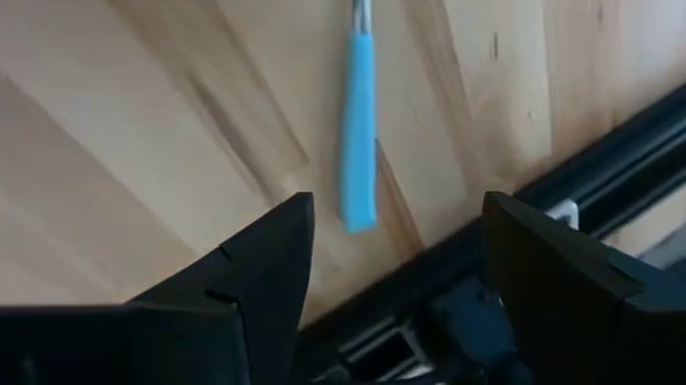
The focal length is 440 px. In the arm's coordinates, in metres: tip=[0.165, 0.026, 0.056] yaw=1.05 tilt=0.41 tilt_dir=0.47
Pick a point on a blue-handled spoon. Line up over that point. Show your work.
Blue-handled spoon: at (360, 130)
Where the gripper would land: (335, 101)
Error right in the image ≈ 0.008 m
Error up in the image ≈ -0.013 m
Image right, in the arm's axes = (cos(yaw), sin(yaw)) = (cos(1.05), sin(1.05)) = (0.498, 0.867)
Image up, in the arm's axes = (-sin(yaw), cos(yaw)) = (-0.867, 0.498)
Move = error right × image right + error up × image up = 0.008 × (0.498, 0.867) + (-0.013) × (-0.867, 0.498) = (0.015, 0.000) m
Goal = tip + move = (0.165, 0.026) + (0.015, 0.000) = (0.180, 0.026) m
Distance to move = √(0.015² + 0.000²) = 0.015 m
Lined up before moving (within 0.02 m)? 0.015 < 0.02, so yes
